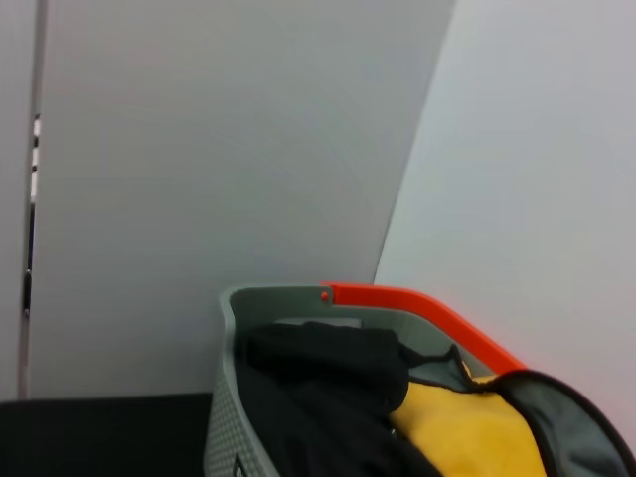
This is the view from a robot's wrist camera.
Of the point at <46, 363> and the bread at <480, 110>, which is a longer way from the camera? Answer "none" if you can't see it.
none
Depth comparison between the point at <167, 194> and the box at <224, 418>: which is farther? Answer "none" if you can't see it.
point at <167, 194>
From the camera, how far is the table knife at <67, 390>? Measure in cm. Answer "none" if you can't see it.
none
